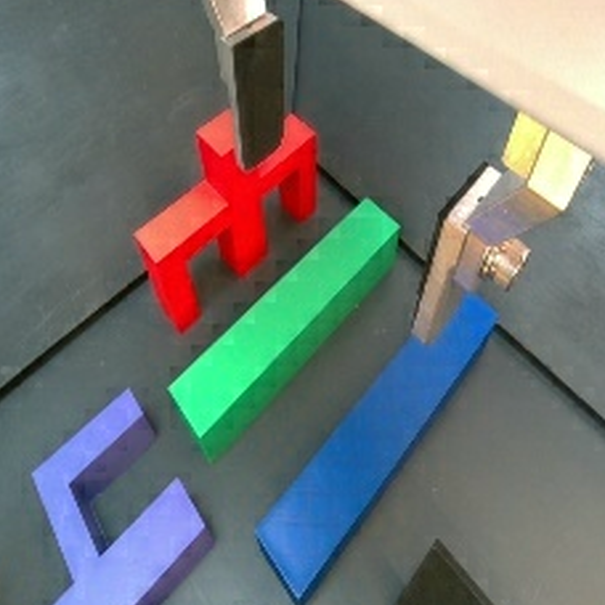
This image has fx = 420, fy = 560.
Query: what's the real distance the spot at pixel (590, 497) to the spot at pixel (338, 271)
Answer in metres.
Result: The spot at pixel (590, 497) and the spot at pixel (338, 271) sit about 0.209 metres from each other.
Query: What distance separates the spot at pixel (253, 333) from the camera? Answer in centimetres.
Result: Along the camera's viewing axis, the spot at pixel (253, 333) is 29.5 centimetres out.
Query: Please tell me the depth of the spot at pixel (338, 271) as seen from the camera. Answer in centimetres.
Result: In this image, the depth of the spot at pixel (338, 271) is roughly 31.9 centimetres.
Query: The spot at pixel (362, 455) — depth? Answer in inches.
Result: The spot at pixel (362, 455) sits 9.9 inches from the camera.
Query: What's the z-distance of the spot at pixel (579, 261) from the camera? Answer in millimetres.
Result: The z-distance from the camera to the spot at pixel (579, 261) is 301 millimetres.
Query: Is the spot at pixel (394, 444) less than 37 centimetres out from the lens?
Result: yes
